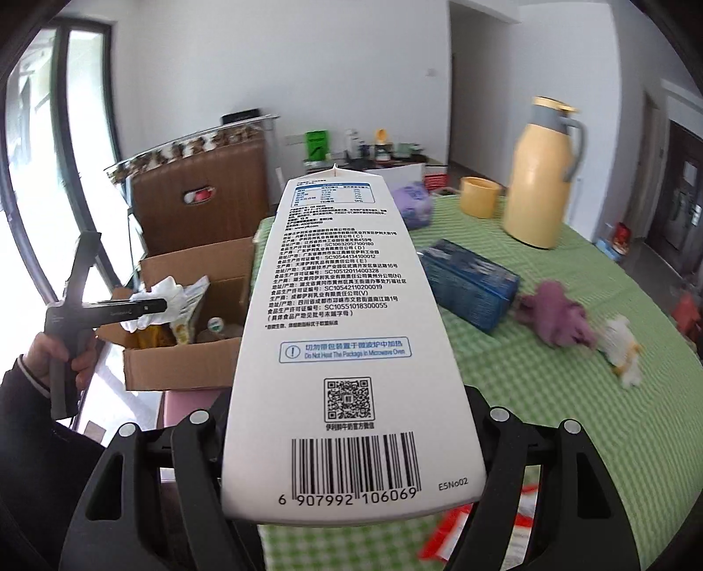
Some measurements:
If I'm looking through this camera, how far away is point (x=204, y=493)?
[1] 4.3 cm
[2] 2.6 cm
1
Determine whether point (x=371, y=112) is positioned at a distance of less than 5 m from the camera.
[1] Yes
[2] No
1
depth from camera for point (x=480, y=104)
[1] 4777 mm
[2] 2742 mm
2
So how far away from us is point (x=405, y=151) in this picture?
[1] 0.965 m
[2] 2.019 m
2
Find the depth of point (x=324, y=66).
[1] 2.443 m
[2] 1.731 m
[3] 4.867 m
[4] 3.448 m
2
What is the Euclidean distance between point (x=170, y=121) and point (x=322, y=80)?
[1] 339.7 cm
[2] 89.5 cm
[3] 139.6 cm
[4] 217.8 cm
3
